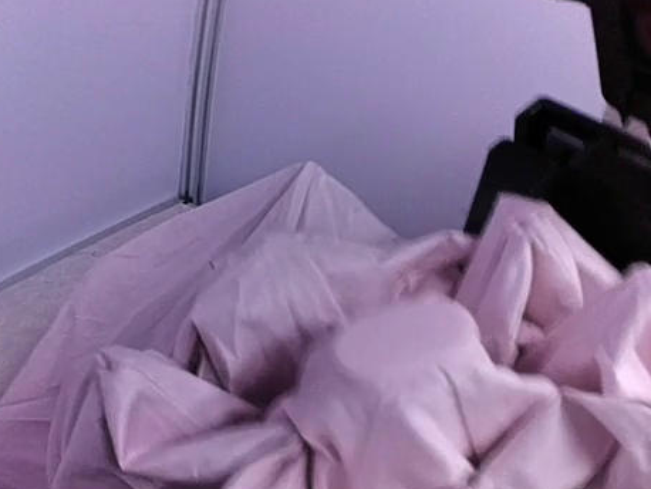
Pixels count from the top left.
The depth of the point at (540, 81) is 56.3 centimeters.
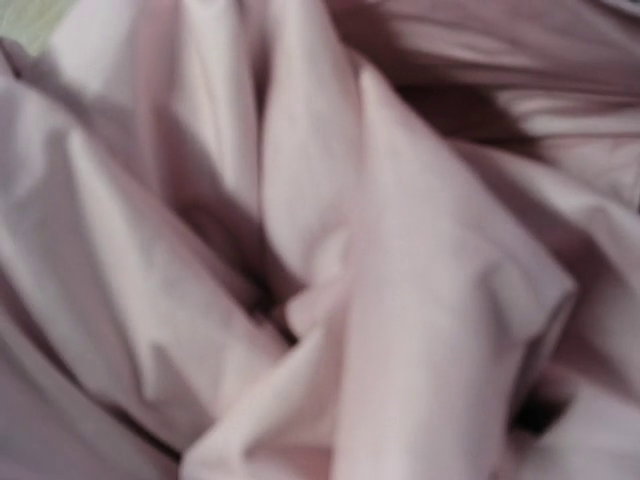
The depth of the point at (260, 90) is 11.2 centimeters.
